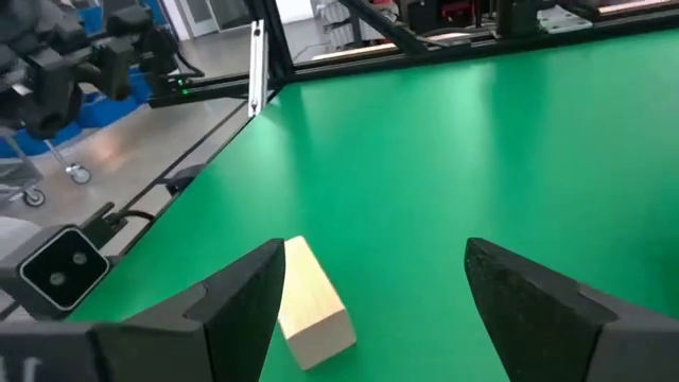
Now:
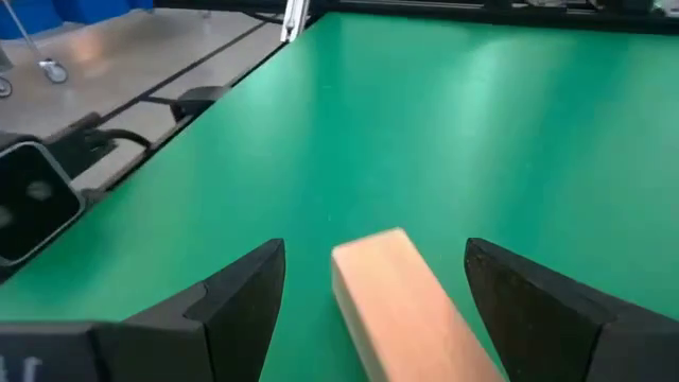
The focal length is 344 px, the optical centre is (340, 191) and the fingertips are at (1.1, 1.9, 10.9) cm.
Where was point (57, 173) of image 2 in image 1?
[91, 246]
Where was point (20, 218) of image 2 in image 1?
[69, 278]
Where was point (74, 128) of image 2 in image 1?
[97, 215]
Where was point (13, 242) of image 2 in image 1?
[65, 295]
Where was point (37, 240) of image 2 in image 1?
[80, 293]
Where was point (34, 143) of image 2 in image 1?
[74, 229]
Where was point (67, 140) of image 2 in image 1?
[93, 224]
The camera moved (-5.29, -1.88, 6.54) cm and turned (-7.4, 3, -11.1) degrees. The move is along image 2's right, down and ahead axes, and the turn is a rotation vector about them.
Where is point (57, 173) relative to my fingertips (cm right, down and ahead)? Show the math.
Same point in image 1: (91, 246)
Lens distortion: small
Without the rotation = (91, 246) rotated by (7.4, -3, 11.1) degrees = (62, 150)
Parallax in y = 150 − 173 = -23 px
Pixels from centre = 150 − 191 = -41 px
Depth = (focal length × move down − pixels from centre × move ahead) ÷ parallax = (344 × (-1.88) − (-41) × 6.54) ÷ (-23) = (-646.72 − (-268.14)) ÷ (-23) = -378.58 ÷ (-23) = 16.5 cm
Right of the camera ≈ -13.8 cm
Down from the camera ≈ -0.9 cm
From the fingertips = (right, down, depth) − fingertips = (-13.8, -0.9, 16.5) − (1.1, 1.9, 10.9) = (-14.9, -2.8, 5.6) cm
Between the fingers? no
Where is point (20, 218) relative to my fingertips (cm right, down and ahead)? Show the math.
Same point in image 1: (69, 278)
Lens distortion: small
Without the rotation = (69, 278) rotated by (7.4, -3, 11.1) degrees = (35, 178)
Parallax in y = 178 − 218 = -40 px
Pixels from centre = 178 − 191 = -13 px
Depth = (focal length × move down − pixels from centre × move ahead) ÷ parallax = (344 × (-1.88) − (-13) × 6.54) ÷ (-40) = (-646.72 − (-85.02)) ÷ (-40) = -561.7 ÷ (-40) = 14.0 cm
Right of the camera ≈ -13.2 cm
Down from the camera ≈ 1.1 cm
From the fingertips = (right, down, depth) − fingertips = (-13.2, 1.1, 14.0) − (1.1, 1.9, 10.9) = (-14.3, -0.8, 3.1) cm
Between the fingers? no
